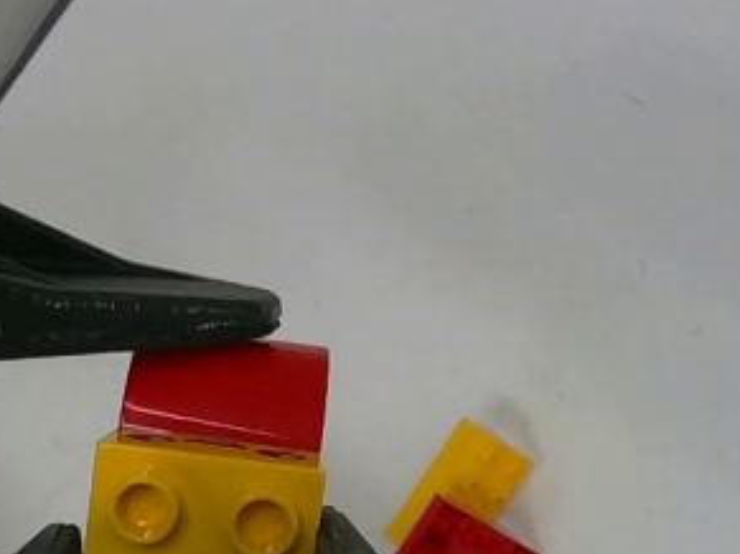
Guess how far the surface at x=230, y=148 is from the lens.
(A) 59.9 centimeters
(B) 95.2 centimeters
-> A
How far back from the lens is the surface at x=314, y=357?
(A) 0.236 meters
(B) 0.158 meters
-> B
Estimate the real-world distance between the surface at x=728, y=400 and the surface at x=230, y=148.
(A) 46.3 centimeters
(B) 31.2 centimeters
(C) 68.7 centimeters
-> B
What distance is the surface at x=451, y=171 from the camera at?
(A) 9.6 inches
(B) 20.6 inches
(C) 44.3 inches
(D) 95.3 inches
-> B
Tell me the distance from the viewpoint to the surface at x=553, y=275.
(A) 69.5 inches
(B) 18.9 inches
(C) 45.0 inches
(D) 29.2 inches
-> B
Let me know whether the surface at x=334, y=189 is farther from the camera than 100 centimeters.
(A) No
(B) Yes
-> A
